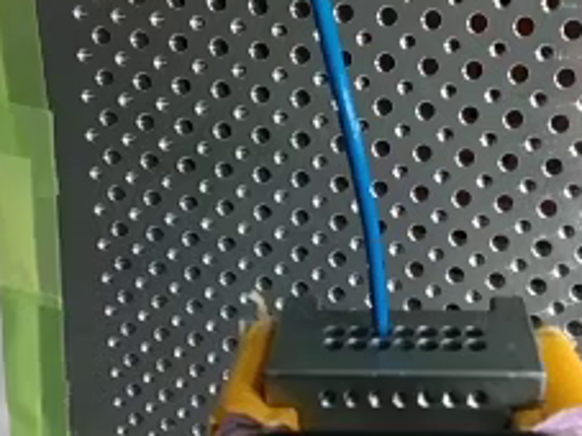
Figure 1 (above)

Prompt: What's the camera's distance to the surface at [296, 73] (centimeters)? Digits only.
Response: 36

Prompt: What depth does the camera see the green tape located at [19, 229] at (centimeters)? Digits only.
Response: 45

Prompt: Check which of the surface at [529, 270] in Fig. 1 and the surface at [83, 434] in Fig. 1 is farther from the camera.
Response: surface at [83, 434] in Fig. 1

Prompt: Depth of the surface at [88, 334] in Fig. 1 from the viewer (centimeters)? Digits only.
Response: 46

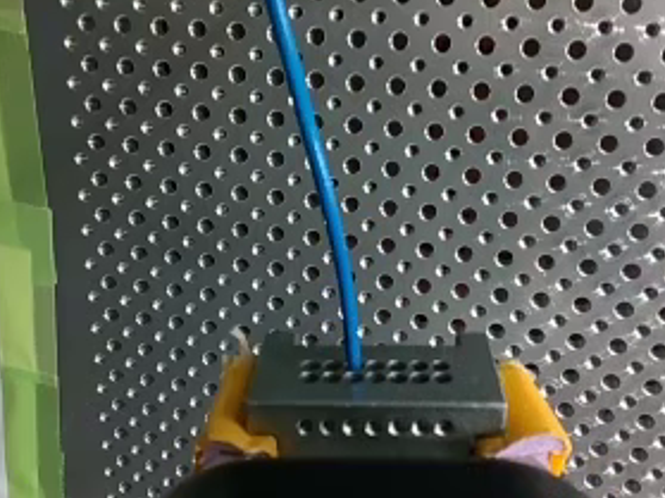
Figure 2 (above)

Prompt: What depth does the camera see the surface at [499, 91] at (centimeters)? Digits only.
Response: 33

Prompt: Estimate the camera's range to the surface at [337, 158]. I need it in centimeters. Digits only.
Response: 36

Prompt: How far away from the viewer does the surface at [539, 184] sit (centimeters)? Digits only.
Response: 34

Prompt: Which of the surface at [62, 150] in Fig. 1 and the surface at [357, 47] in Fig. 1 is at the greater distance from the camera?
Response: surface at [62, 150] in Fig. 1

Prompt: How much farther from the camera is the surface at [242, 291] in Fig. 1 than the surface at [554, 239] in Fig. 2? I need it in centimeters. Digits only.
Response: 7

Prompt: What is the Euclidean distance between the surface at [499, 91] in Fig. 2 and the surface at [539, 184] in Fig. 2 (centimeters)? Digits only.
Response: 5

